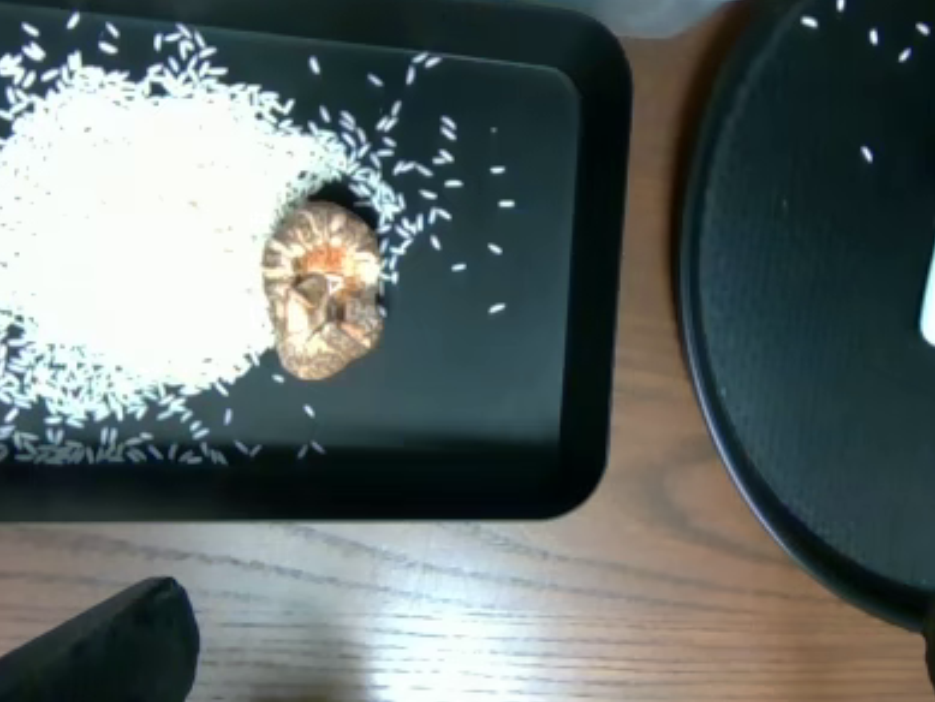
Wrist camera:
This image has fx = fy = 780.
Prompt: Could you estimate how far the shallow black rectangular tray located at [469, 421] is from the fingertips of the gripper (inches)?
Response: 9.1 inches.

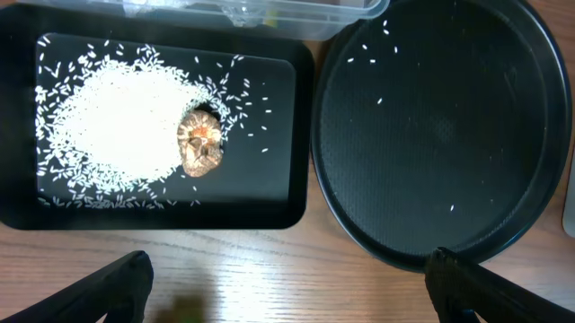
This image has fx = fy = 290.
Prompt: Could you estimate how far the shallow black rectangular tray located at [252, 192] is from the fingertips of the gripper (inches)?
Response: 9.1 inches.

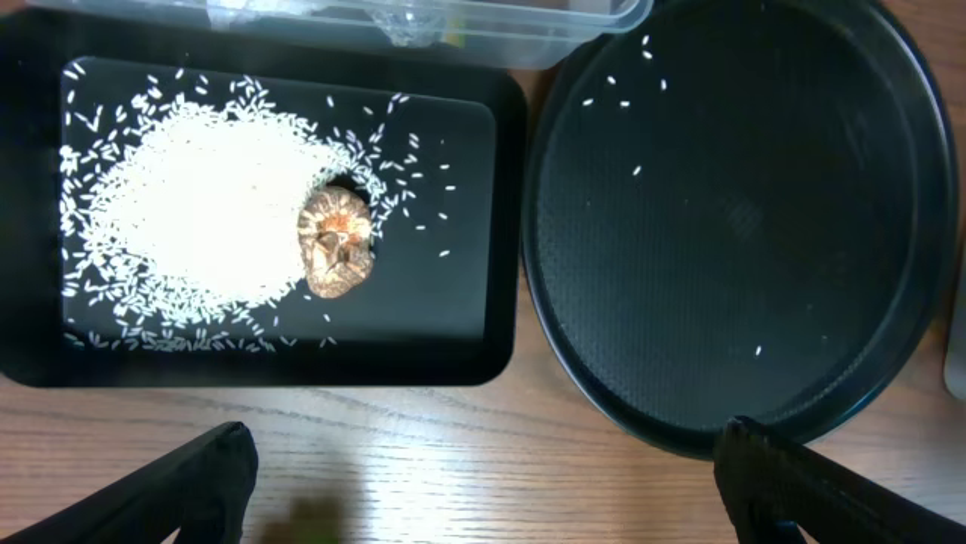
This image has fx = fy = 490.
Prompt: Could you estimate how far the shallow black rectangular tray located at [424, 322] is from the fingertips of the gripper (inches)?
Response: 9.1 inches.

